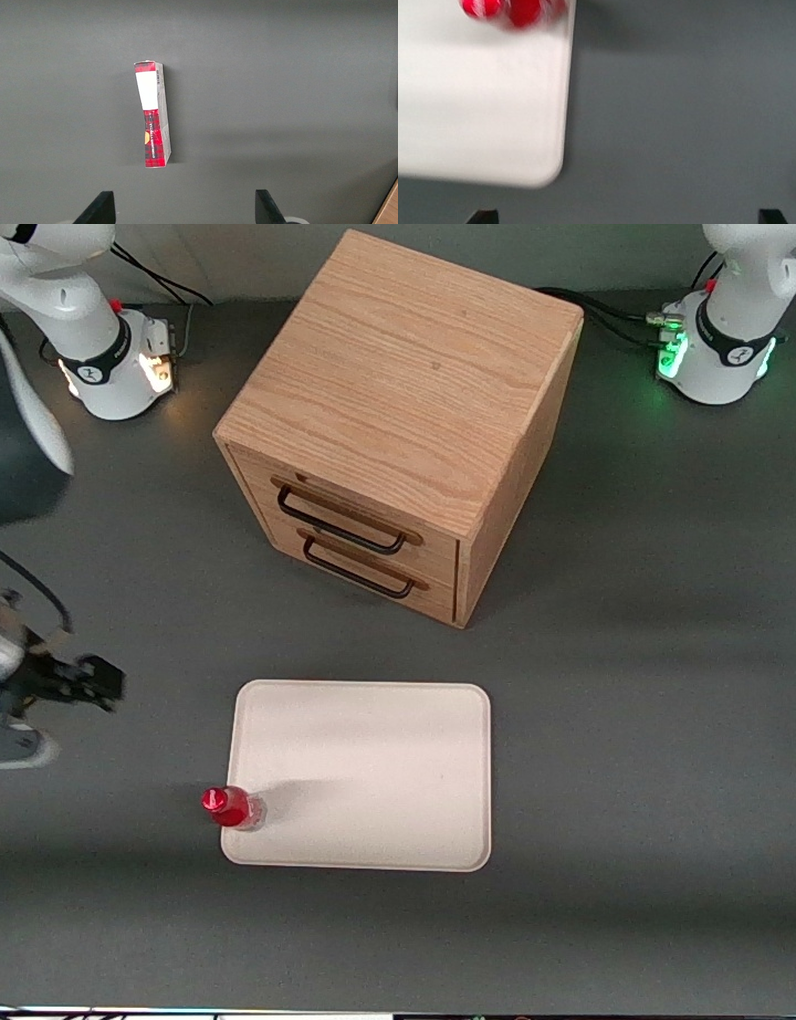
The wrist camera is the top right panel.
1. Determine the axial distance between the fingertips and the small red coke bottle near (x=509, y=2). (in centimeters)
19.1 centimeters
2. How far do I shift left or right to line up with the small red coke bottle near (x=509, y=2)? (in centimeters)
left: 10.0 centimeters
